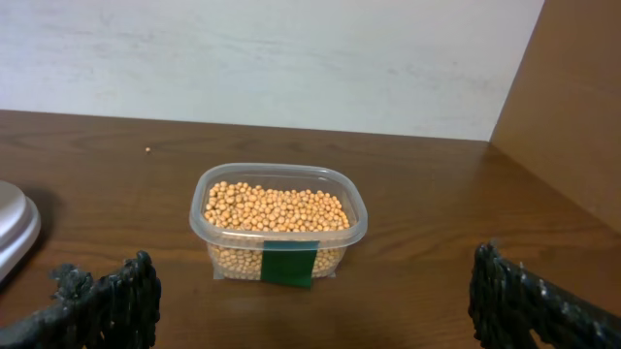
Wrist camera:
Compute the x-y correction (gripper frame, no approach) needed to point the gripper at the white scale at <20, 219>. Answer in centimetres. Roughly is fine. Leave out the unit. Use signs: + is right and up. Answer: (-26, -8)
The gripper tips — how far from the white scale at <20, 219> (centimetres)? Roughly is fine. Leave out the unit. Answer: 32
